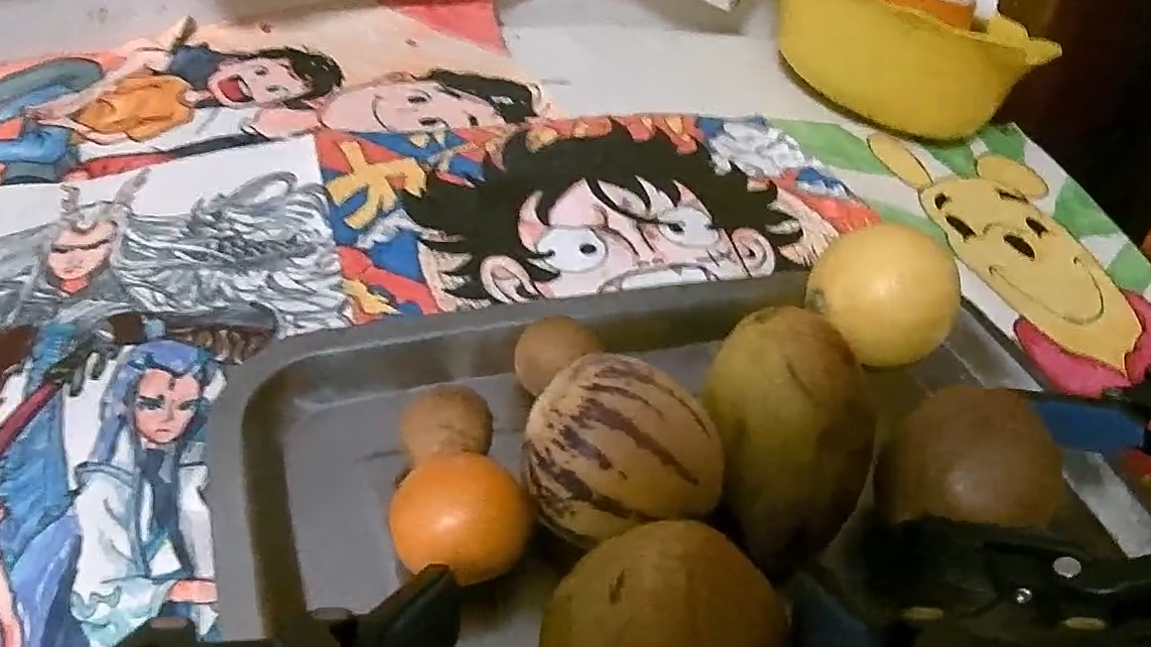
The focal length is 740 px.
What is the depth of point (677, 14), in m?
0.495
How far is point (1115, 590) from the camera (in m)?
0.139
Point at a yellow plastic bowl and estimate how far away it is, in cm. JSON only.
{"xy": [908, 72], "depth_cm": 40.1}
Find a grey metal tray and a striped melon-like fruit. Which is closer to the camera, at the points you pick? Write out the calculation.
Grey metal tray: pixel (302, 435), depth: about 20.5 cm
Striped melon-like fruit: pixel (621, 449), depth: about 16.7 cm
Depths: 16.7 < 20.5
Closer: striped melon-like fruit
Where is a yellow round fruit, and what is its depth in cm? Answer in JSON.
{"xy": [886, 283], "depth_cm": 24.6}
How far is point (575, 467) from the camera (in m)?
0.168
